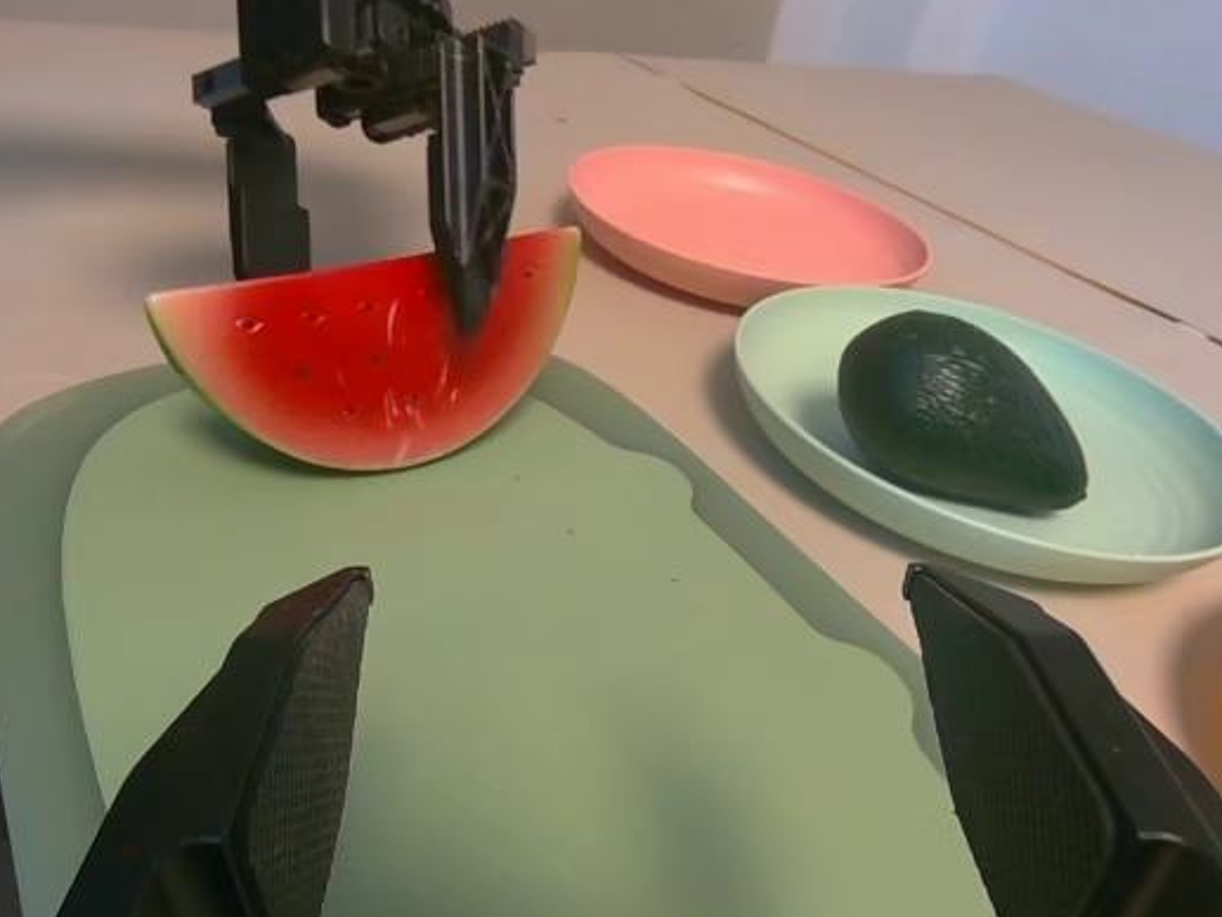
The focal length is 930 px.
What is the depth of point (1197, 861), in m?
0.07
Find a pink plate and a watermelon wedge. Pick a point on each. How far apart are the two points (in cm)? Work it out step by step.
Pink plate: at (731, 230), depth ≈ 51.4 cm
Watermelon wedge: at (343, 367), depth ≈ 27.2 cm
Gap across the image ≈ 19.9 cm
Depth gap = 51.4 - 27.2 = 24.2 cm
Distance = √(gap across the image² + depth gap²) = √(19.9² + 24.2²) = 31.3 cm
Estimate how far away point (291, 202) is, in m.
0.32
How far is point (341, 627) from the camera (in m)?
0.12
